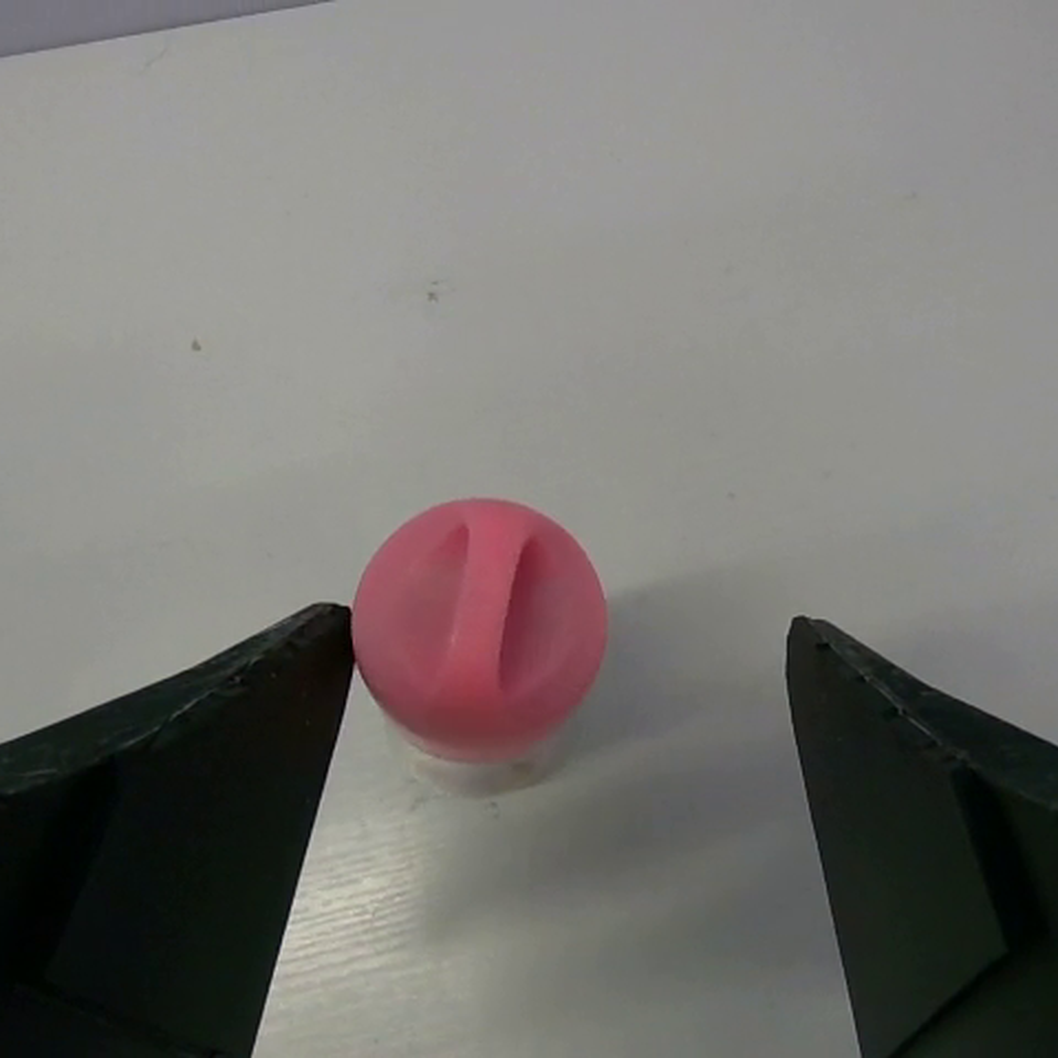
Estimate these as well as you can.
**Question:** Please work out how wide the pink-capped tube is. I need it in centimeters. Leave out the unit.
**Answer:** 4.2

